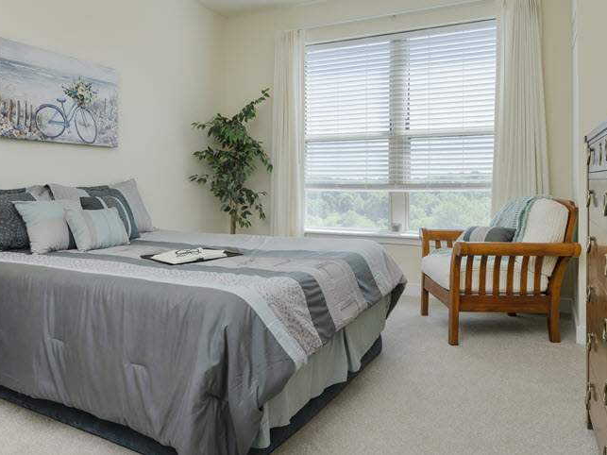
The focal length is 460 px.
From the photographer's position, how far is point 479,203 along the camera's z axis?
158 inches

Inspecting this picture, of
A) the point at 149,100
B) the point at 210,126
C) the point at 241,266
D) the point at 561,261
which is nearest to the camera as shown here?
the point at 241,266

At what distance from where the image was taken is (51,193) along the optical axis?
2899 mm

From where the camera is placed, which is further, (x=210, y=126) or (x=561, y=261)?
(x=210, y=126)

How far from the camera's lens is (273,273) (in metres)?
1.89

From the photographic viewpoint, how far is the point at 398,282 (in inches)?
109

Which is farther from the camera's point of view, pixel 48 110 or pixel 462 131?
pixel 462 131

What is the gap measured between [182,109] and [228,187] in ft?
2.79

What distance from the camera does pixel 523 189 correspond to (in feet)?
12.1

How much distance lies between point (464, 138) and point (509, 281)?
61.0 inches

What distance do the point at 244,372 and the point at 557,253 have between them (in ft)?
7.47

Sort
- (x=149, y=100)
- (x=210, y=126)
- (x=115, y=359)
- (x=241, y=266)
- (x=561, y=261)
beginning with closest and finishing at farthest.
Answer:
1. (x=115, y=359)
2. (x=241, y=266)
3. (x=561, y=261)
4. (x=149, y=100)
5. (x=210, y=126)

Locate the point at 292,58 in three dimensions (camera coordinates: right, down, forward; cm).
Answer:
(-11, -165, 449)

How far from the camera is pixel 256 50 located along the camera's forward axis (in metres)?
4.77

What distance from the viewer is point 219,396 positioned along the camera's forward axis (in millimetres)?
1406

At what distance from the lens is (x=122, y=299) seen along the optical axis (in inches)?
63.4

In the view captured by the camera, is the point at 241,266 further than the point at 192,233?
No

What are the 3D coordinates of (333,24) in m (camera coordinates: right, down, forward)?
(0.29, -1.93, 4.38)

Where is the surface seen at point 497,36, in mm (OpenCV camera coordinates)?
(1571, -1545, 3744)

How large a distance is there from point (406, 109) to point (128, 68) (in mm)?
2418

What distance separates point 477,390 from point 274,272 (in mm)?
1201

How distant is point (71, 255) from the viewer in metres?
2.36

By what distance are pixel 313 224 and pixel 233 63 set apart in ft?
6.30
